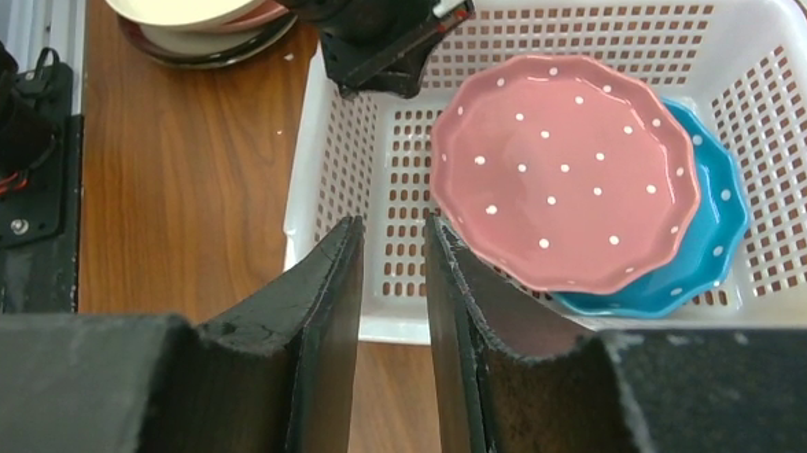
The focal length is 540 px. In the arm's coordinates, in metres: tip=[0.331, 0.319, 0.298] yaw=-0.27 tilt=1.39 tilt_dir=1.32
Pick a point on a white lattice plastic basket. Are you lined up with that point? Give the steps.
White lattice plastic basket: at (725, 47)
Spot straight below the gripper: (434, 375)
Offset right in the picture ≈ 0.236 m
Offset up in the picture ≈ 0.223 m
Picture right, in the arm's axes = (cos(yaw), sin(yaw)) = (cos(-0.27), sin(-0.27)) = (0.964, -0.267)
Picture up, in the arm's axes = (-sin(yaw), cos(yaw)) = (0.267, 0.964)
Move = offset right * picture right + offset up * picture up = 0.236 * (0.964, -0.267) + 0.223 * (0.267, 0.964) = (0.287, 0.152) m
New position = tip + move = (0.331, 0.319) + (0.287, 0.152) = (0.618, 0.471) m
Length of the move = sqrt(0.287^2 + 0.152^2) = 0.325 m
Lined up (within 0.02 m)? 0.325 >= 0.02, so no
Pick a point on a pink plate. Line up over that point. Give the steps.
Pink plate: at (564, 170)
Spot straight below the gripper: (434, 375)
Offset right in the picture ≈ 0.105 m
Offset up in the picture ≈ 0.138 m
Picture right, in the arm's axes = (cos(yaw), sin(yaw)) = (cos(-0.27), sin(-0.27)) = (0.964, -0.267)
Picture up, in the arm's axes = (-sin(yaw), cos(yaw)) = (0.267, 0.964)
Move = offset right * picture right + offset up * picture up = 0.105 * (0.964, -0.267) + 0.138 * (0.267, 0.964) = (0.138, 0.105) m
New position = tip + move = (0.331, 0.319) + (0.138, 0.105) = (0.469, 0.424) m
Length of the move = sqrt(0.138^2 + 0.105^2) = 0.173 m
Lined up to begin with (within 0.02 m)? 0.173 >= 0.02, so no
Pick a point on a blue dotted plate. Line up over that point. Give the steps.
Blue dotted plate: at (702, 264)
Spot straight below the gripper: (434, 375)
Offset right in the picture ≈ 0.192 m
Offset up in the picture ≈ 0.066 m
Picture right, in the arm's axes = (cos(yaw), sin(yaw)) = (cos(-0.27), sin(-0.27)) = (0.964, -0.267)
Picture up, in the arm's axes = (-sin(yaw), cos(yaw)) = (0.267, 0.964)
Move = offset right * picture right + offset up * picture up = 0.192 * (0.964, -0.267) + 0.066 * (0.267, 0.964) = (0.203, 0.012) m
New position = tip + move = (0.331, 0.319) + (0.203, 0.012) = (0.534, 0.331) m
Length of the move = sqrt(0.203^2 + 0.012^2) = 0.203 m
Lined up to begin with (within 0.02 m)? 0.203 >= 0.02, so no
